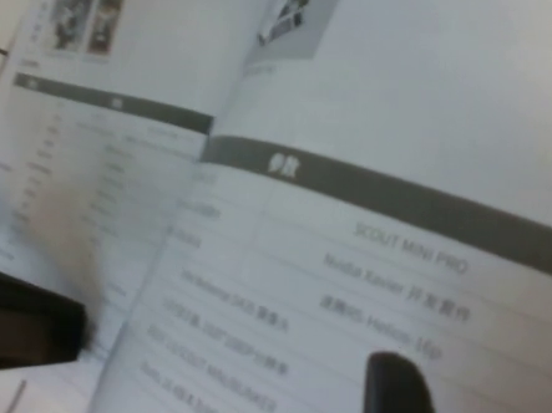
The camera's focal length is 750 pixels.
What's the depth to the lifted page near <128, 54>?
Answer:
33.6 cm
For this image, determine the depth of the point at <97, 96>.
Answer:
34.2 cm
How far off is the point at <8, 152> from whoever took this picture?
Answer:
39.3 cm
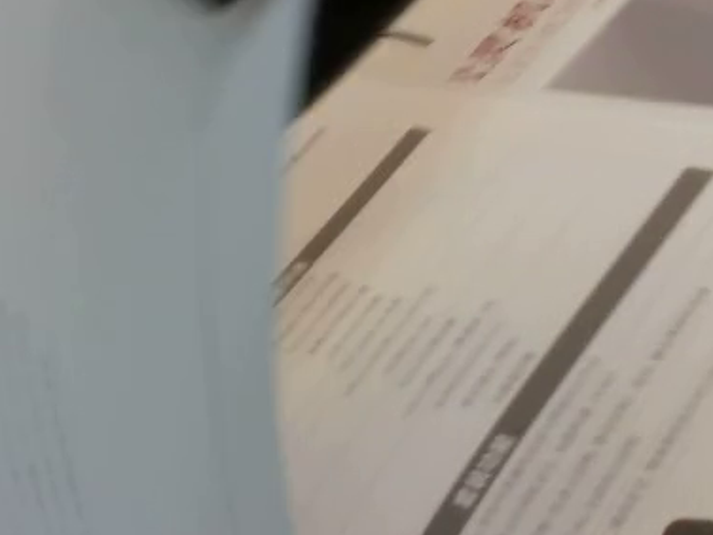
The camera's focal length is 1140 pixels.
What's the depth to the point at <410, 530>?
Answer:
24.8 cm
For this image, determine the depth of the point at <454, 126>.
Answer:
34.3 cm
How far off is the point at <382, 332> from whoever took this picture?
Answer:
29.1 cm
